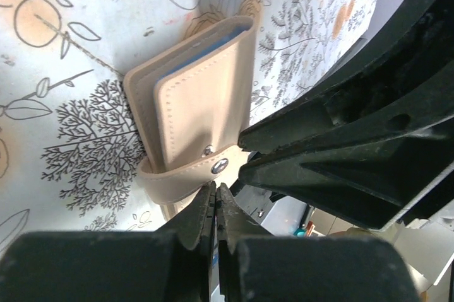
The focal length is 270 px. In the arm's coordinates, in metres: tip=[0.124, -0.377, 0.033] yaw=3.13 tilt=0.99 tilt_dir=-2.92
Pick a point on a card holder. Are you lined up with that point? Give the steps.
Card holder: at (202, 113)
Going straight down, the gripper lands at: (182, 171)
Gap right in the picture ≈ 0.000 m
Gap up in the picture ≈ 0.044 m
Picture right, in the arm's axes = (cos(yaw), sin(yaw)) = (cos(3.13), sin(3.13)) = (-1.000, 0.012)
Picture up, in the arm's axes = (-sin(yaw), cos(yaw)) = (-0.012, -1.000)
Move = gap right × picture right + gap up × picture up = 0.000 × (-1.000, 0.012) + 0.044 × (-0.012, -1.000) = (-0.001, -0.044) m
Goal = tip + move = (0.124, -0.377) + (-0.001, -0.044) = (0.123, -0.421) m
Distance to move = √((-0.001)² + (-0.044)²) = 0.044 m
Lined up (within 0.02 m)? 0.044 ≥ 0.02, so no
